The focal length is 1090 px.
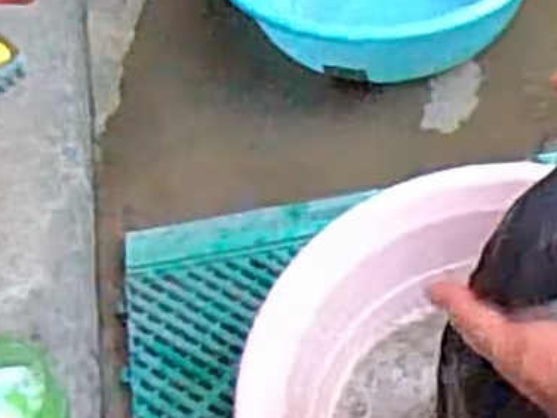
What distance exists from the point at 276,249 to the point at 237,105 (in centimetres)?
27.1

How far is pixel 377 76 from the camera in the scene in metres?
1.14

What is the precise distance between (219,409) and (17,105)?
374 mm

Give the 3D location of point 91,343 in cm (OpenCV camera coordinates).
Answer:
(-14.9, 10.7, 90.9)

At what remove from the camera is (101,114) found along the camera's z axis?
3.854ft

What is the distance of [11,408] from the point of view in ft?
2.82

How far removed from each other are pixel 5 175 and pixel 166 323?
20.8cm

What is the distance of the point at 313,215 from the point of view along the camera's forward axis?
40.53 inches

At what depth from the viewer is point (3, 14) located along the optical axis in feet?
3.74

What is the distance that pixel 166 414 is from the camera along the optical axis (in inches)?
35.81

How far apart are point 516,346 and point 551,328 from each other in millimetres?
20

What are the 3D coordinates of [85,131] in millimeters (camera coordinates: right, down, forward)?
(-187, -77, 1088)

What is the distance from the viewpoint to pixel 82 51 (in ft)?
3.81

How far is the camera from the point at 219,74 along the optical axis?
1.24 metres

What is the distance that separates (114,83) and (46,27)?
0.324 ft

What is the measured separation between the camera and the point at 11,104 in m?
1.08

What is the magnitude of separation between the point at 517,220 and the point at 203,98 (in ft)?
2.25

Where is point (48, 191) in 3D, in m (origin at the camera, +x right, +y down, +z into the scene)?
(-0.207, -0.016, 1.018)
